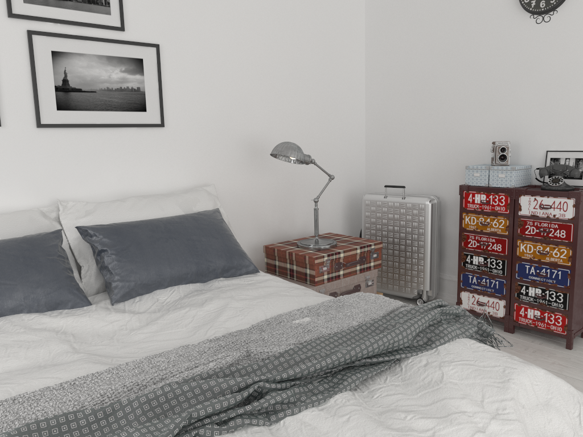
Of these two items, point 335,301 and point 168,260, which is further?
point 168,260

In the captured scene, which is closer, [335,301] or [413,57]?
[335,301]

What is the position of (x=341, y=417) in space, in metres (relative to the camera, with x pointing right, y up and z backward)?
(0.13, -0.53, -1.35)

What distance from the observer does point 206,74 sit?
325 cm

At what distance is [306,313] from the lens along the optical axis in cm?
205

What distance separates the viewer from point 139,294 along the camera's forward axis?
2358 mm

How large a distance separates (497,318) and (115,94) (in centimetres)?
275

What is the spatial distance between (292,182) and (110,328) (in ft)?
6.75

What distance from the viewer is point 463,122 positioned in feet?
11.9

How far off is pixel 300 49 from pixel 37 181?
2.07 metres

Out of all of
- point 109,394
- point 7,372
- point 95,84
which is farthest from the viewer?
point 95,84

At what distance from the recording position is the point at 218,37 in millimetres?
3282

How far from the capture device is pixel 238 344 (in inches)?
68.3

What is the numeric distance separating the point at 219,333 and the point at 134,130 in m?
1.57

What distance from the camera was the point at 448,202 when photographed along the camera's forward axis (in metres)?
3.79

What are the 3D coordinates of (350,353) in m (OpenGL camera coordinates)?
(0.19, -0.42, -1.57)

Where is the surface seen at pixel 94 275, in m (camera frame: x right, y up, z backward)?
(-0.97, -0.28, -2.47)

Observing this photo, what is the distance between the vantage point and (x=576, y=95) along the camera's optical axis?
3.04m

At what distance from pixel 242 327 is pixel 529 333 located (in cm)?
215

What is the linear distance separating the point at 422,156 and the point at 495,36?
976mm

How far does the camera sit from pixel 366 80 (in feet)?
13.9

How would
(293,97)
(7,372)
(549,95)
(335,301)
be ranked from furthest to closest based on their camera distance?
(293,97)
(549,95)
(335,301)
(7,372)

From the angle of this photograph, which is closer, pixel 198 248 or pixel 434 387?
pixel 434 387
